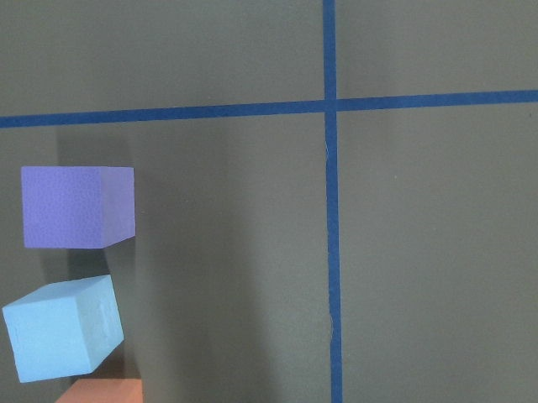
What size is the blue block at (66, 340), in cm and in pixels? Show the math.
Real size ≈ 8.0 cm
Opposite edges: (54, 283), (74, 375)
Size in the image = √((74 − 54)² + (375 − 283)²) = 94 px
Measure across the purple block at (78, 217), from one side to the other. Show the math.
Real size ≈ 6.0 cm
Opposite edges: (78, 166), (78, 248)
Size in the image = 248 − 166 = 82 px
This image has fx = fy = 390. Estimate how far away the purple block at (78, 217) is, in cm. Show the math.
Depth = focal length × real size ÷ size in the image = 390 × 6.0 ÷ 82 = 28.5 cm
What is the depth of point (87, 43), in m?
0.333
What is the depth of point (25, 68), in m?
0.337
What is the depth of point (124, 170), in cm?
32.4
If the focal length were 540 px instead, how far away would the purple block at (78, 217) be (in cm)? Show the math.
Depth = focal length × real size ÷ size in the image = 540 × 6.0 ÷ 82 = 39.5 cm
